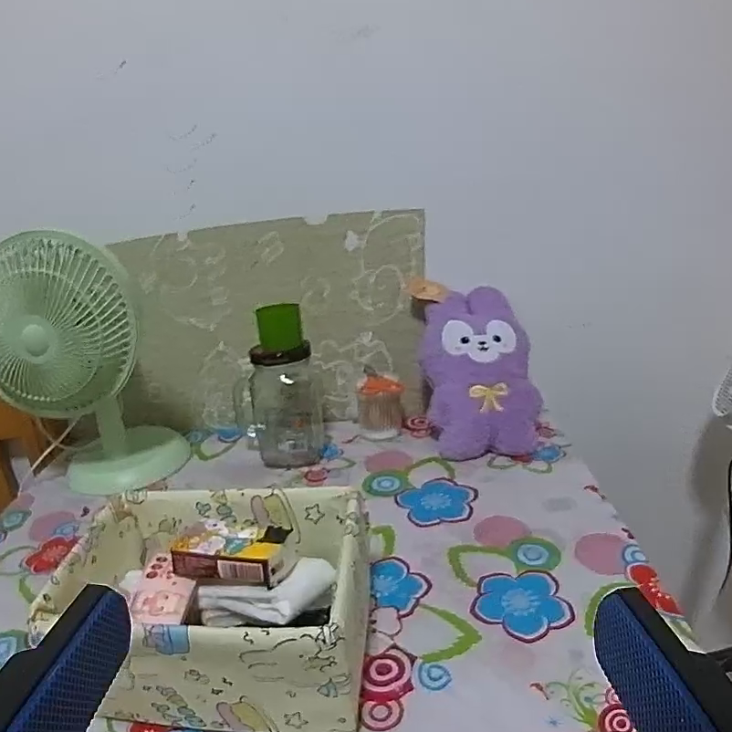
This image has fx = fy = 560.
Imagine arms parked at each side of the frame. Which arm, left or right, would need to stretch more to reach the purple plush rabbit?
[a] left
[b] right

a

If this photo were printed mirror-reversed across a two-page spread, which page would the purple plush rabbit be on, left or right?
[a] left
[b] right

a

